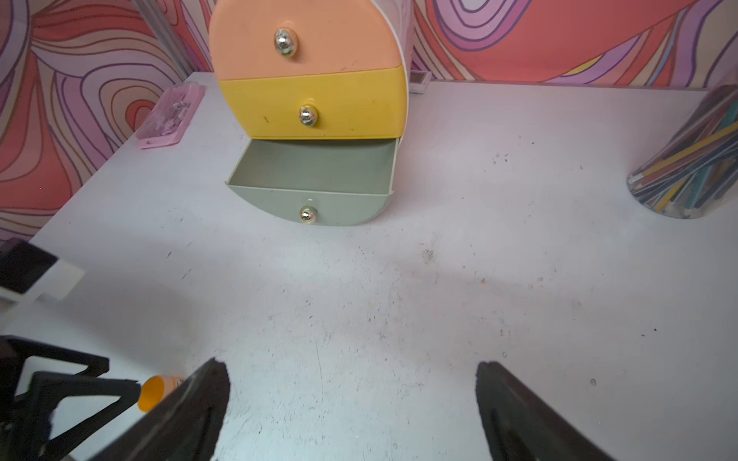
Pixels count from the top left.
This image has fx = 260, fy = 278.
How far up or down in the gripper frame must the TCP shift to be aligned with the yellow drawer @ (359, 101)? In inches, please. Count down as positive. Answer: -3.1
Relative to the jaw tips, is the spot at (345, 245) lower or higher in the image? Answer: higher
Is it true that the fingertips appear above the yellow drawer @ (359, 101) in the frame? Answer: no
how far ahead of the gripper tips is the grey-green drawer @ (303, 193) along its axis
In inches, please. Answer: 9.7
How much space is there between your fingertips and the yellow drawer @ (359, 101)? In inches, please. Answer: 11.5
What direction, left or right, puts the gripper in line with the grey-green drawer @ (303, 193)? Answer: left
